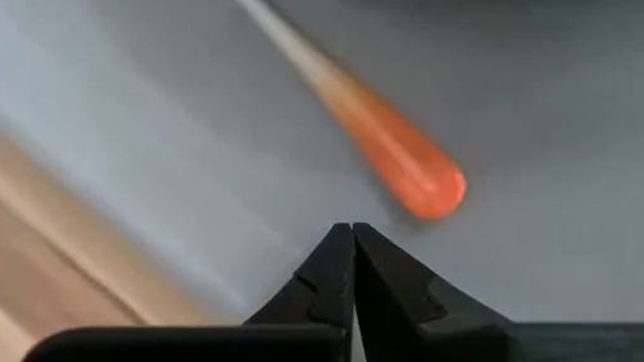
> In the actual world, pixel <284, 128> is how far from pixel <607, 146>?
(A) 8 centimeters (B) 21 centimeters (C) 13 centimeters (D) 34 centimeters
(A)
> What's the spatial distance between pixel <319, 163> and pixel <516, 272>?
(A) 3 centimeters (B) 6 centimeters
(B)
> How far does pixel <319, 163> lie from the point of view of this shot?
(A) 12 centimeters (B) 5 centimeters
(A)
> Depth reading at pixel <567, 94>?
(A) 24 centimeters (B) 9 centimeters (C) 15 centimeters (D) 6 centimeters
(B)
